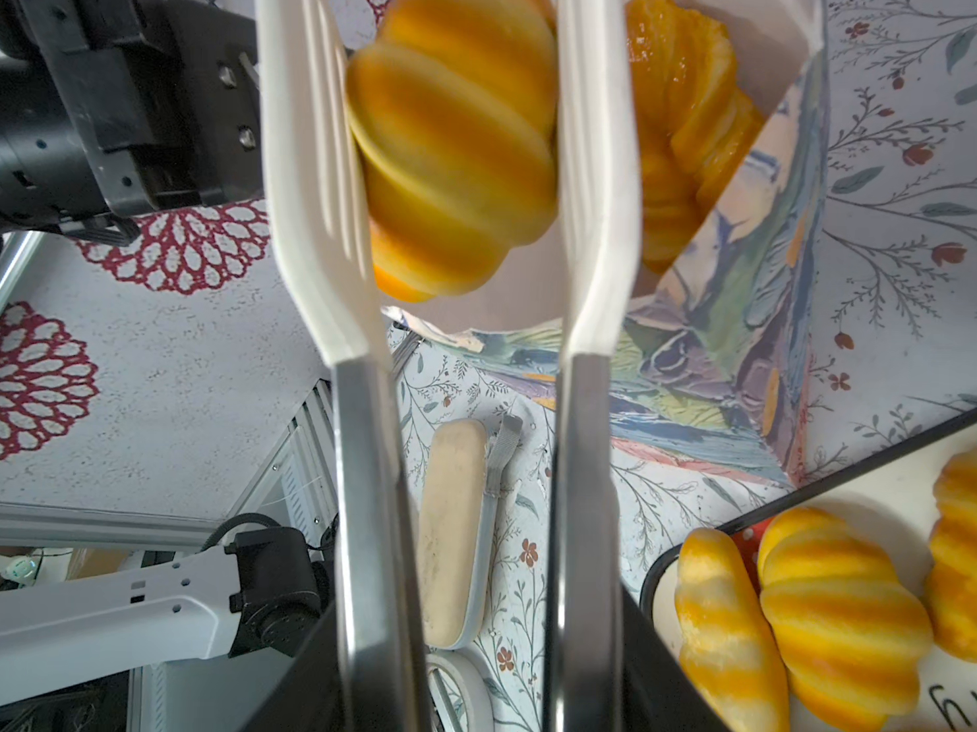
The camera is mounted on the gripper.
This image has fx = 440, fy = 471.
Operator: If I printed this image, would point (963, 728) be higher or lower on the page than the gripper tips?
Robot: Lower
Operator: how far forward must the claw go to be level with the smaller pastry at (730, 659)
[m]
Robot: About 0.070 m
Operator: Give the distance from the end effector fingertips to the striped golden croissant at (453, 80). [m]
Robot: About 0.097 m
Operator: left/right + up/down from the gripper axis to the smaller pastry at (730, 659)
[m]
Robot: 0.129 m right, then 0.160 m down
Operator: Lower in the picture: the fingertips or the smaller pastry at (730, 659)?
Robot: The smaller pastry at (730, 659)
